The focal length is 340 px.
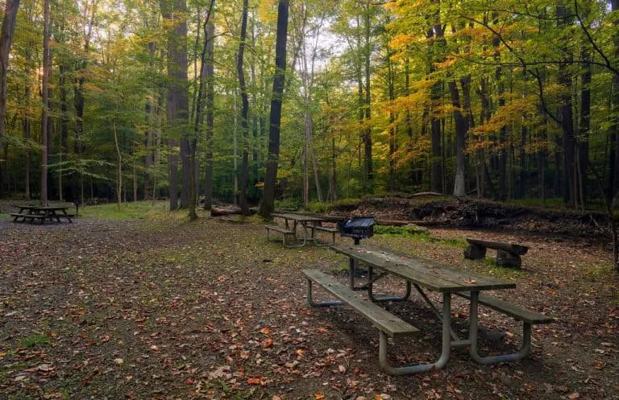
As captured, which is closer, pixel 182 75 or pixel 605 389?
pixel 605 389

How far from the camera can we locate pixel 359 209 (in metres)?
14.9

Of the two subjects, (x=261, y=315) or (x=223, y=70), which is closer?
(x=261, y=315)

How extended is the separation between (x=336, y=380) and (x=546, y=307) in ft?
10.8

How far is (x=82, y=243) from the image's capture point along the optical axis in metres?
7.94

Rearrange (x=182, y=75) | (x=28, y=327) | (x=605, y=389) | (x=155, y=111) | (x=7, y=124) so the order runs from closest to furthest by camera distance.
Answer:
(x=605, y=389) < (x=28, y=327) < (x=182, y=75) < (x=7, y=124) < (x=155, y=111)

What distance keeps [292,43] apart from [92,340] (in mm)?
19204

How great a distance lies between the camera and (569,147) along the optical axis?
42.5ft

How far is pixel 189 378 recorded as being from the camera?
275cm

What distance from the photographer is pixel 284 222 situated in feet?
43.9

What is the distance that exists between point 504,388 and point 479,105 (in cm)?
1757

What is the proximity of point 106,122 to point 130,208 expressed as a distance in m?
6.64

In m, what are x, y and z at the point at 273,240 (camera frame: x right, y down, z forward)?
(-0.95, 1.06, 9.08)

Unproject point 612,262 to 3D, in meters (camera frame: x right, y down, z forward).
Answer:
(5.94, 1.23, 6.73)

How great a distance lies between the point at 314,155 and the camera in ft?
61.5

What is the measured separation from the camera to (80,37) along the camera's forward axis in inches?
752

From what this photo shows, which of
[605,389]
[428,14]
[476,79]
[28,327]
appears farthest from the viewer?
[476,79]

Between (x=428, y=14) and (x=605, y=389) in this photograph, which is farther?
(x=428, y=14)

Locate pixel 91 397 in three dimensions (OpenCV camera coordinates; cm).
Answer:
(-159, 145, 251)

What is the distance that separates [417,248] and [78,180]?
24059mm

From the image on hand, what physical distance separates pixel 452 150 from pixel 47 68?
21950 millimetres

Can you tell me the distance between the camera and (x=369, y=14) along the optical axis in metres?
16.8

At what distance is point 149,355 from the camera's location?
10.2 ft
